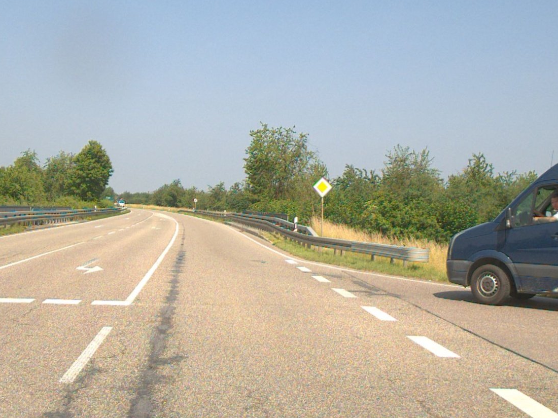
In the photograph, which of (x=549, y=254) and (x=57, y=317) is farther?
(x=549, y=254)

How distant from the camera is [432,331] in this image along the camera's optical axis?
1007 cm

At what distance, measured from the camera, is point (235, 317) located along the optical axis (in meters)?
10.6

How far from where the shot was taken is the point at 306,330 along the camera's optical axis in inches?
386

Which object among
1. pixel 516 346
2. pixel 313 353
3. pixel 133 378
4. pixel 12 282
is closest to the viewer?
pixel 133 378

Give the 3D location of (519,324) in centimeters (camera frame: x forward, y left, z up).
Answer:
(1094, -314, -144)

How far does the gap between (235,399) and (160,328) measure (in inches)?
136

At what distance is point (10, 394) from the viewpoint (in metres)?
6.19

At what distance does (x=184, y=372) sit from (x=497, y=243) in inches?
341

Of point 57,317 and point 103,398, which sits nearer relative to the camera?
point 103,398

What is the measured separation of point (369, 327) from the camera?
10314mm

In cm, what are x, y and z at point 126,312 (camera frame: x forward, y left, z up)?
(1072, 202, -131)

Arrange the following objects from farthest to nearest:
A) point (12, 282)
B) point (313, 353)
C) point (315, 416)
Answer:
point (12, 282) > point (313, 353) > point (315, 416)

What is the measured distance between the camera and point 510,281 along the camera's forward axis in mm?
14397

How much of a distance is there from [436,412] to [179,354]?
2780 mm

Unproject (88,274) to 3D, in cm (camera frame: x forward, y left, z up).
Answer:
(1586, 373, -122)

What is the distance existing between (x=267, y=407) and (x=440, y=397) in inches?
58.4

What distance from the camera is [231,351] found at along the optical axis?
8.21 metres

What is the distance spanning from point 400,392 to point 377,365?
1.11 m

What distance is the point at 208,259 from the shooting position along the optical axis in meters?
20.8

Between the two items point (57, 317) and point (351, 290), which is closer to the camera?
point (57, 317)

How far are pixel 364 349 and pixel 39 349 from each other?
333 cm

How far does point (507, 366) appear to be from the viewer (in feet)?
26.0
